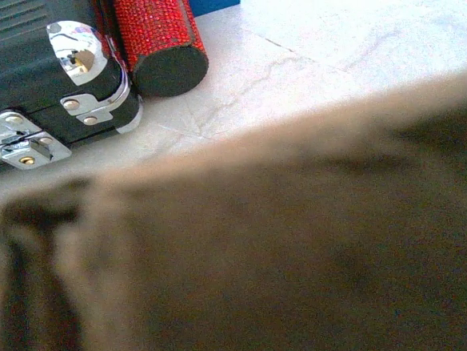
If a vertical line through the gripper splits the frame and I delete the piece lacking the metal latch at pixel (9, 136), is it the left or right piece that gets deleted?
right

Which side of centre, left or right, is the only one the metal latch is present in?
left

If the image is revealed gradually from the bottom up, which of the metal latch or the red glittery cylinder at pixel (165, 50) appears first?
the metal latch

If the image were rotated by four quarter turns, would the black case at pixel (56, 92) sit on the right or left?
left

